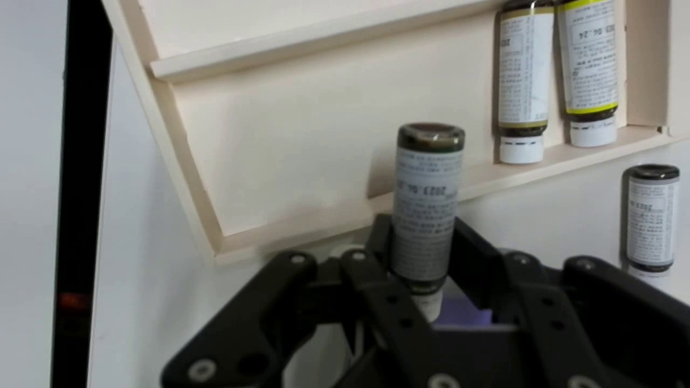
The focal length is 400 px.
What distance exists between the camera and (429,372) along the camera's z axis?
2.82 inches

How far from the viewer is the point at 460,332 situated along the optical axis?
94mm

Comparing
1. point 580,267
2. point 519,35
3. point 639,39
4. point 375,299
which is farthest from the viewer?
point 639,39

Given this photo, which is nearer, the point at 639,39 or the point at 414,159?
the point at 414,159

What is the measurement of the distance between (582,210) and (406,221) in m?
0.161

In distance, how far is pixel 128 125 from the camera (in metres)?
0.190

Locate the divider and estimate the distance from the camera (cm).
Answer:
[323,40], 17.5 cm

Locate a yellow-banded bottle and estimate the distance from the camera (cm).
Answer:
[590, 65], 19.8 cm

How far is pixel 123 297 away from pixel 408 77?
19.1 cm

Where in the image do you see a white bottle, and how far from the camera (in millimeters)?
(428, 212), 141 millimeters

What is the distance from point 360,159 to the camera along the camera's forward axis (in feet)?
0.696

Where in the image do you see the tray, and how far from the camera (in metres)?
[323,134], 0.205 metres

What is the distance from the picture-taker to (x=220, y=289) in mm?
220

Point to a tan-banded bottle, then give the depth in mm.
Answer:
(523, 76), 194 mm

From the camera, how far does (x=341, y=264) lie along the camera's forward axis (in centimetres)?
12.3

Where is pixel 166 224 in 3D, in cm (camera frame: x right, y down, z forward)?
(-9.4, 1.5, 20.6)

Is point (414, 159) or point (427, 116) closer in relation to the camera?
point (414, 159)

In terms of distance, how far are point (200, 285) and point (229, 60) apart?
0.122 m

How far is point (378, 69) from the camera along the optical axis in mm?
202

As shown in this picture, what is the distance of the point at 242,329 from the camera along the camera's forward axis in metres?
0.091

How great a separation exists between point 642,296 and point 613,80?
139 millimetres

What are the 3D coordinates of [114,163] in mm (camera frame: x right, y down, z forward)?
(-114, -16, 194)

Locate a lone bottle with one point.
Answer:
[651,219]
